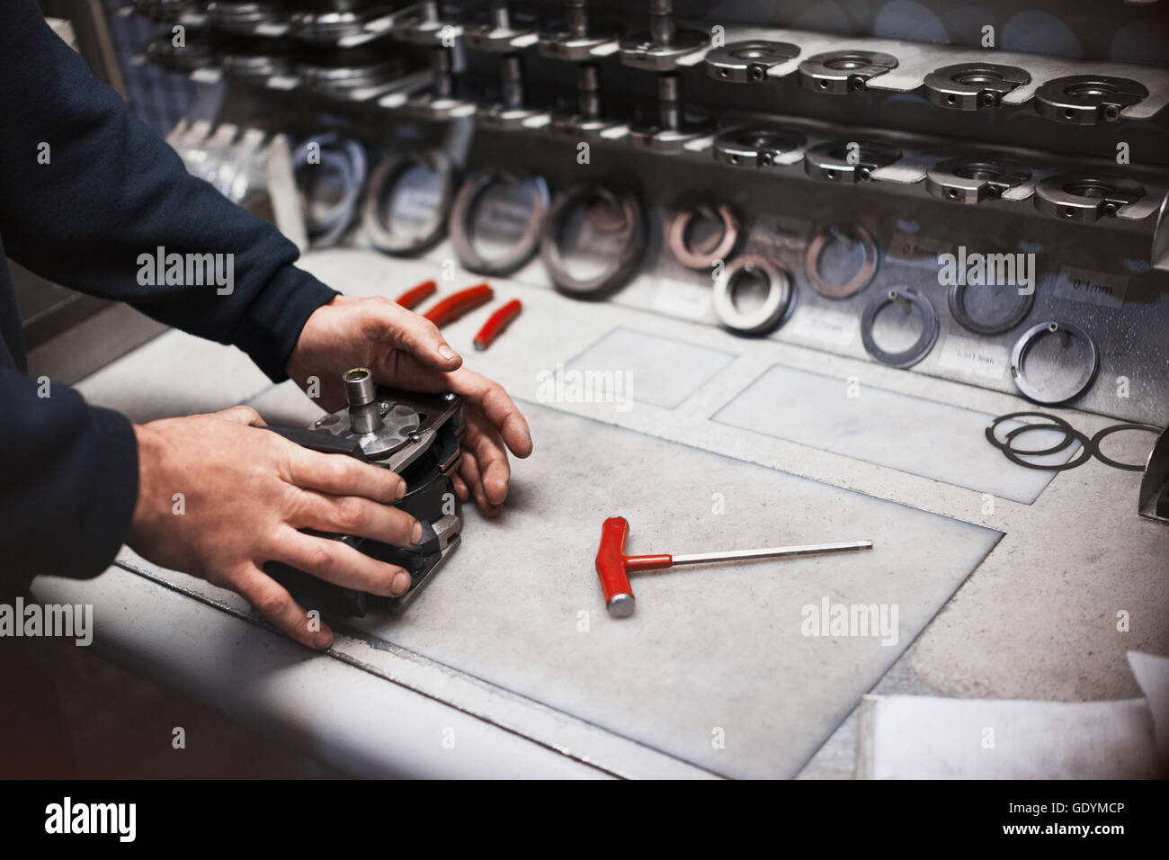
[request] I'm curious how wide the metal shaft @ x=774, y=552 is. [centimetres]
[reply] approximately 0.6 cm
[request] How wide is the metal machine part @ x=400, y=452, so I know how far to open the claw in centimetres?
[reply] approximately 12.3 cm
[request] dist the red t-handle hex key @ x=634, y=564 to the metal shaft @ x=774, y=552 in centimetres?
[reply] approximately 9.0 cm
